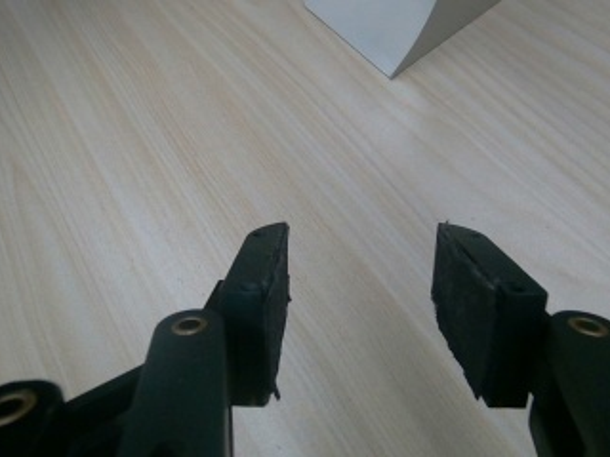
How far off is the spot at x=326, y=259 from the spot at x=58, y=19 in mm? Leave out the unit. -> 242
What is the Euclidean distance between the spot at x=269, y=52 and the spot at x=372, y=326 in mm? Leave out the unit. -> 166
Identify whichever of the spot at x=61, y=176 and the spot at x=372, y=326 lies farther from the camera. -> spot at x=61, y=176
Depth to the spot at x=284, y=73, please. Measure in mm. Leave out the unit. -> 235
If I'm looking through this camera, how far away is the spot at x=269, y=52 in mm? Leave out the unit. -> 242
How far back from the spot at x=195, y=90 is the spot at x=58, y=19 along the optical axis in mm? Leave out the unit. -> 36
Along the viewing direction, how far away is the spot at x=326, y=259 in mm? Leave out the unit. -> 193
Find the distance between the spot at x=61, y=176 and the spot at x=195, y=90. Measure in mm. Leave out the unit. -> 86
